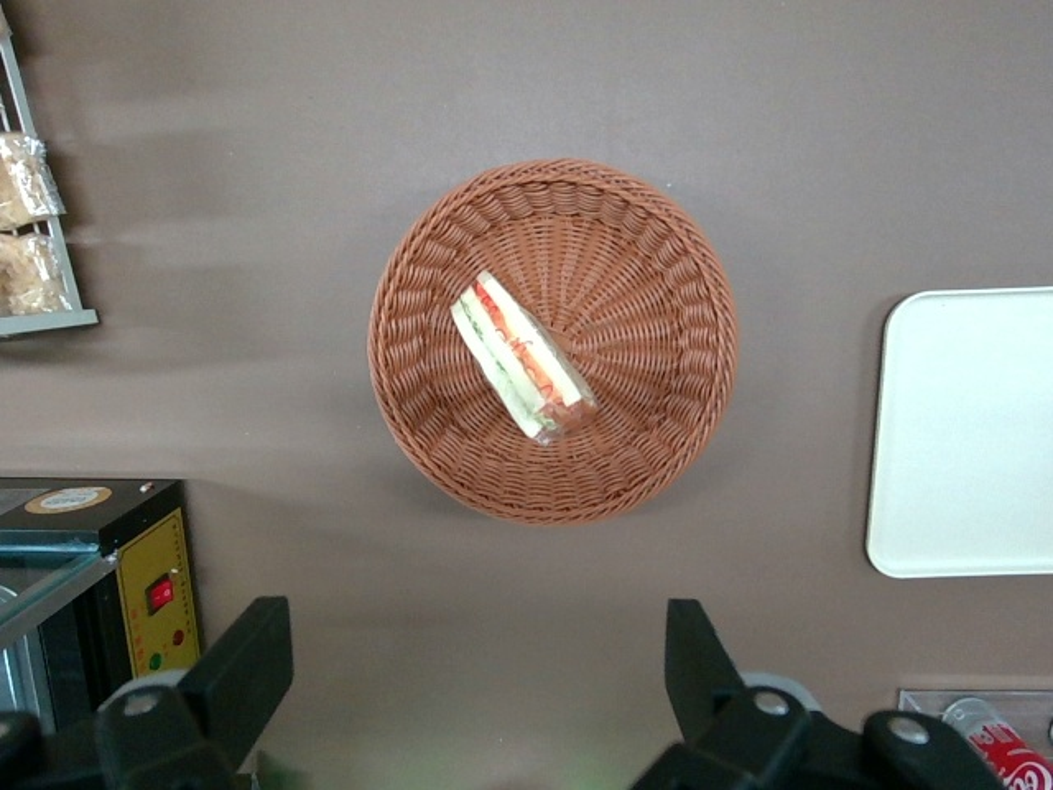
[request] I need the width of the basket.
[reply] About 29.1 cm.
